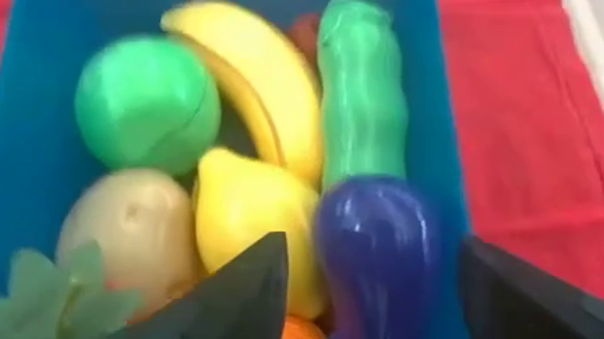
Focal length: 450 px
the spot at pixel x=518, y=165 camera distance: 20.7cm
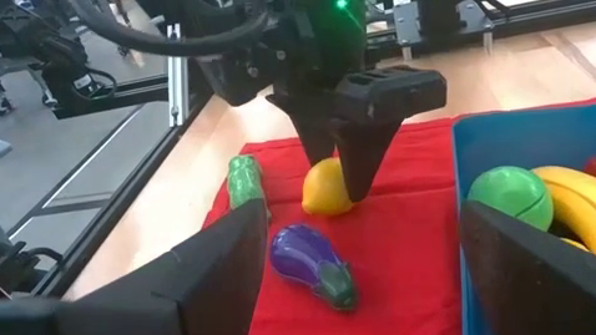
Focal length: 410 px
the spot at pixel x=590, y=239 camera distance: 21.0cm
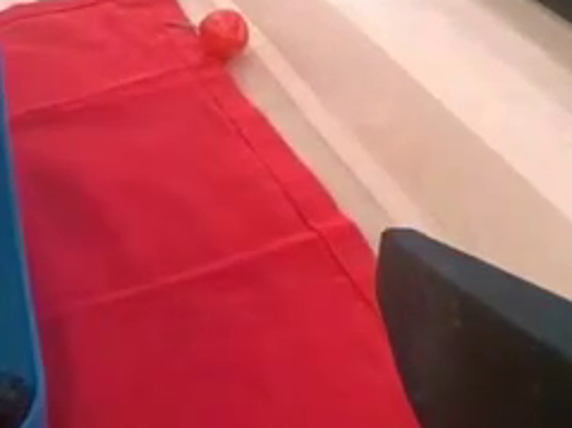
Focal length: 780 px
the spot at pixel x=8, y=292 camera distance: 27.9cm
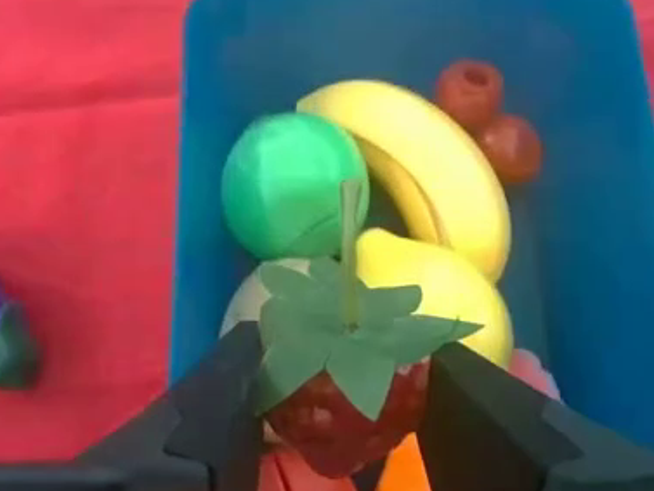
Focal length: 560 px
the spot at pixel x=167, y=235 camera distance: 21.0cm
